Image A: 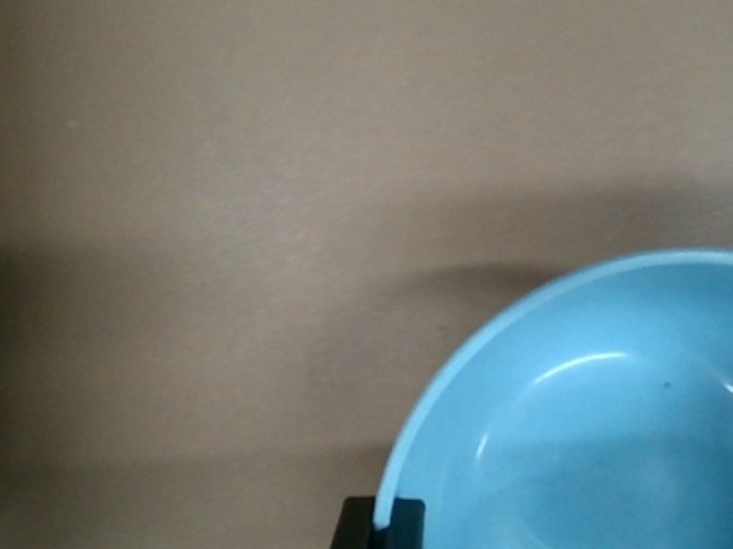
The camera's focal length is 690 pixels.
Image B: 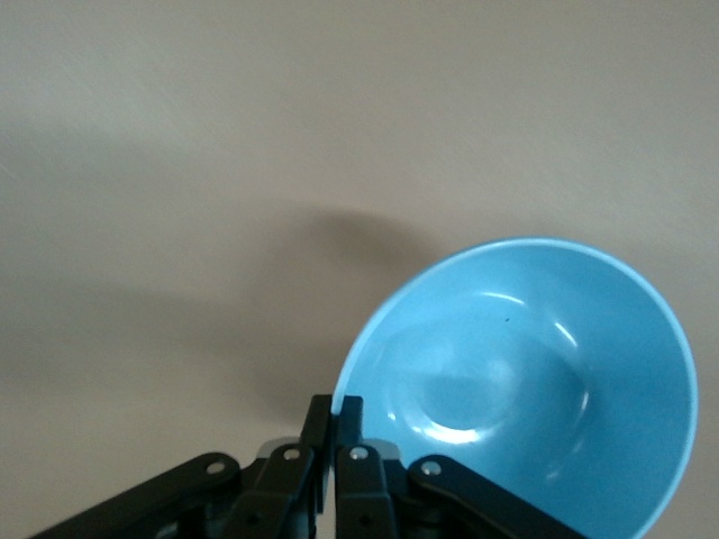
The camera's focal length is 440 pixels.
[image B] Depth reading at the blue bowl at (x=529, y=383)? 18.7 centimetres.
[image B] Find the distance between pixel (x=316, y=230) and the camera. 25.1 centimetres.
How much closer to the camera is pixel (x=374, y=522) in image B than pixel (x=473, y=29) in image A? 10.7 centimetres.
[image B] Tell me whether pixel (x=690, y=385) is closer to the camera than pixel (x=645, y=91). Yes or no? Yes.
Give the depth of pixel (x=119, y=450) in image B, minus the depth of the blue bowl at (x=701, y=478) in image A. 9.7 centimetres.
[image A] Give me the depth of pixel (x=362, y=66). 19.9 centimetres.
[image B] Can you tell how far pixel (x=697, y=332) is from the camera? 29.1 centimetres.
